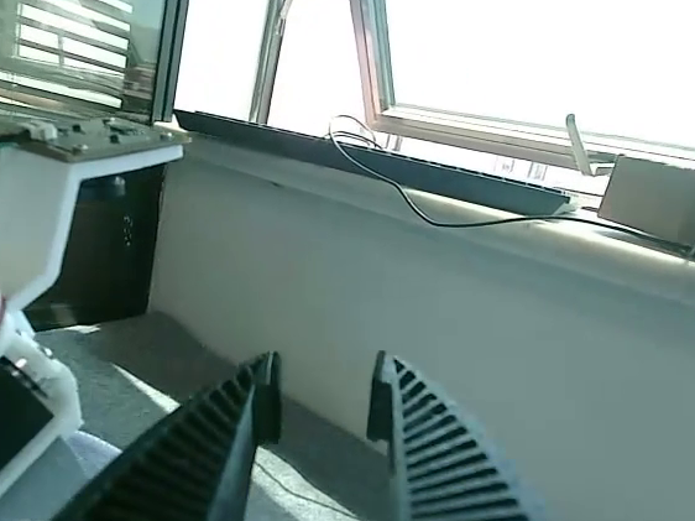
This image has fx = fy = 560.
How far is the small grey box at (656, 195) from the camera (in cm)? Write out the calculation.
Actual size: about 5.0 cm
Endpoints: (649, 233), (662, 164)
Size in the image = sqrt((662 - 649)^2 + (233 - 164)^2) = 70 px
Distance = focal length * actual size / size in the image = 560 * 5.0 / 70 = 40.0 cm
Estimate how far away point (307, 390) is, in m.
0.626
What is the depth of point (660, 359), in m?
0.401
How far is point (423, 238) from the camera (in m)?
0.512
